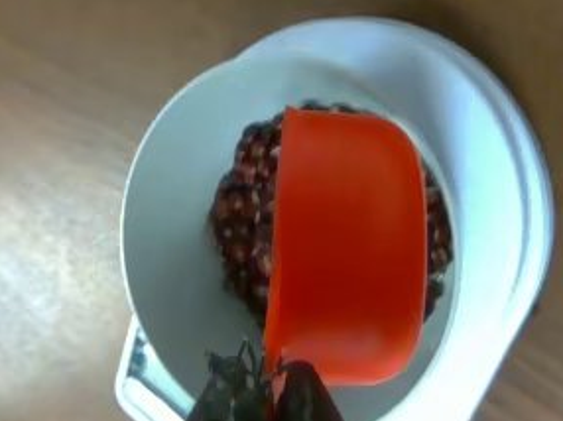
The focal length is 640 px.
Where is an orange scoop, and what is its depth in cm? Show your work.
Position in the image: (349, 209)
Endpoints: (275, 244), (426, 255)
Span in the image = √((426 − 275)² + (255 − 244)²) = 151 px
Real span ≈ 2.5 cm
Distance = focal length × real span ÷ span in the image = 640 × 2.5 ÷ 151 = 10.6 cm
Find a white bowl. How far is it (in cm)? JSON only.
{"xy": [195, 319], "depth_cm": 23.5}
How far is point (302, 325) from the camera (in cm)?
10.0
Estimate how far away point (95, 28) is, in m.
0.352
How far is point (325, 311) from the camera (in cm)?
10.1
